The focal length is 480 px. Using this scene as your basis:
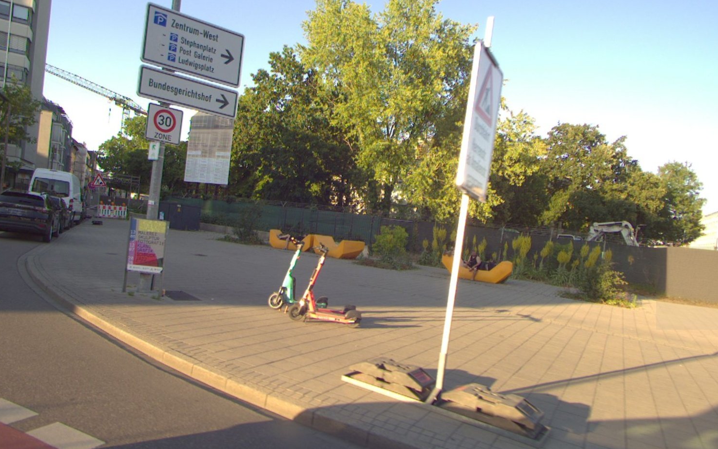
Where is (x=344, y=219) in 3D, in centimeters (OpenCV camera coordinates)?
(-99, -31, 3123)

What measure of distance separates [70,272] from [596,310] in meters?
14.6

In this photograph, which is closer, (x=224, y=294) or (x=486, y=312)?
(x=224, y=294)

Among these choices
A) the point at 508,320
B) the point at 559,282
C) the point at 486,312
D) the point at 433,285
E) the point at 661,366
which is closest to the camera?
the point at 661,366

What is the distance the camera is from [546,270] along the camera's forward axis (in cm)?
2359

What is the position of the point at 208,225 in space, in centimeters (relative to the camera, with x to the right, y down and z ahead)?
(-1084, 10, 3361)

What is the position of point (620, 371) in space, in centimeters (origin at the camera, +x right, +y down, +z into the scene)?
(378, 206, 714)

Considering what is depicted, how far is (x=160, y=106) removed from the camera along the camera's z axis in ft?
26.3

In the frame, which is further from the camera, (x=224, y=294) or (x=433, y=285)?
(x=433, y=285)

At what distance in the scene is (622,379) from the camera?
22.0 feet

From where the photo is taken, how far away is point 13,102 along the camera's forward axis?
43291 millimetres

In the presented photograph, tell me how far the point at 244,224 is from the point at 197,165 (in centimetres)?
1531

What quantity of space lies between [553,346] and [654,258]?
18.4 meters

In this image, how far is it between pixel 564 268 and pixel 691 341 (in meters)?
11.0

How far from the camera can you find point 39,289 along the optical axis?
24.5 feet

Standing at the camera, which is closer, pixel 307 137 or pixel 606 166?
pixel 307 137

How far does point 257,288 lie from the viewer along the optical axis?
1048 cm

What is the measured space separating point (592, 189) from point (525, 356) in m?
83.8

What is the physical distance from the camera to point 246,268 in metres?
14.9

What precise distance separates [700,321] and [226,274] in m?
14.4

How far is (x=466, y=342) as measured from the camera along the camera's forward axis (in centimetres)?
778

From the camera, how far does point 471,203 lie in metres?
39.7

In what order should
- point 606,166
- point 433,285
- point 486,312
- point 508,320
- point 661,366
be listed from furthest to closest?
1. point 606,166
2. point 433,285
3. point 486,312
4. point 508,320
5. point 661,366
